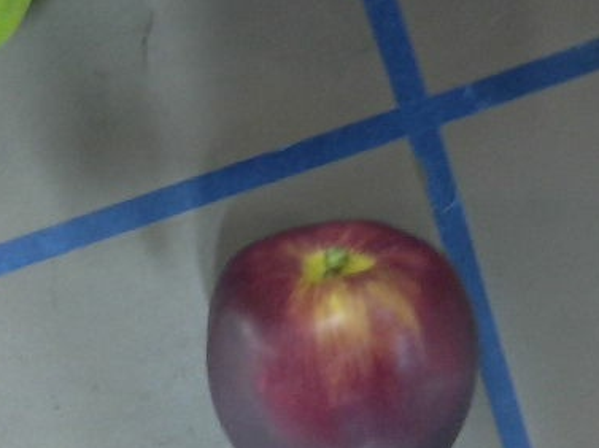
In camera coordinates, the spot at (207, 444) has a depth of 25.6 cm.
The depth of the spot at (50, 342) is 23.9 cm.
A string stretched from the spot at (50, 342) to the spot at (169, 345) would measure 3.9 cm.
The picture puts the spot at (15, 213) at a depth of 22.5 cm.
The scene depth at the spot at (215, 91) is 22.1 cm.
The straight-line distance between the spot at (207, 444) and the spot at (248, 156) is 10.3 cm.
